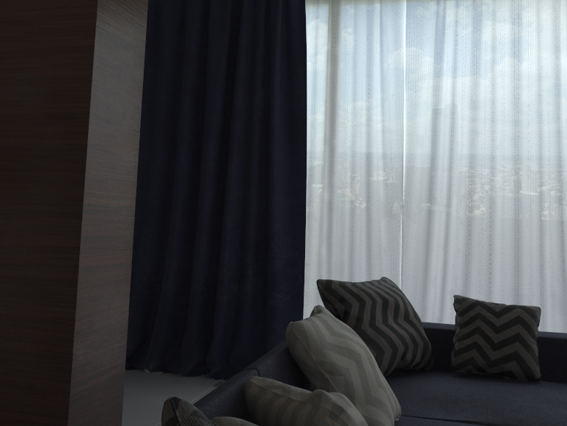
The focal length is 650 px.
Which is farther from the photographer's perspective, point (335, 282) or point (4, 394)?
point (335, 282)

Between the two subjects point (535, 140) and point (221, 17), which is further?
point (221, 17)

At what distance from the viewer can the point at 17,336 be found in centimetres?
271

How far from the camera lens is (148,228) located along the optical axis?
4321mm

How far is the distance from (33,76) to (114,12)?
45 cm

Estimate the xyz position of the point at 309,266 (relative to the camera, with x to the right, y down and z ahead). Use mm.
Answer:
(162, 332, 4152)

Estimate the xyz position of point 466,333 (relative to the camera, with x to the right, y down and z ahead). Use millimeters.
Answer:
(873, 566, 3161)

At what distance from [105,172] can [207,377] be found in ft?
6.13

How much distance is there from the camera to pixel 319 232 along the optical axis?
4176 mm

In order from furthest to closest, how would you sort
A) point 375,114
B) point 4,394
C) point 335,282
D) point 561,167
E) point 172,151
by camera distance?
point 172,151 > point 375,114 > point 561,167 > point 335,282 > point 4,394

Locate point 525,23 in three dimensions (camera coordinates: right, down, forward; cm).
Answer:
(148, -115, 388)

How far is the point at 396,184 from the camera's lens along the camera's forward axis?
403 cm

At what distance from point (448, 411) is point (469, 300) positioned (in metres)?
0.82

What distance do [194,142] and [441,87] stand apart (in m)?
1.65

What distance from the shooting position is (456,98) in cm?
394

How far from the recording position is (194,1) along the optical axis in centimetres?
428

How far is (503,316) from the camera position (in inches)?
125

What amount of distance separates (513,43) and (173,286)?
2.61m

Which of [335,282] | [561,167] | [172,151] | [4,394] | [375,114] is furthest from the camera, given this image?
[172,151]

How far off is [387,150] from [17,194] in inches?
87.6

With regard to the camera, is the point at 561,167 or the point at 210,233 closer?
the point at 561,167

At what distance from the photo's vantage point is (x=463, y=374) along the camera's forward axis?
124 inches

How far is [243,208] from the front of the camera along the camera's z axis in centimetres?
420
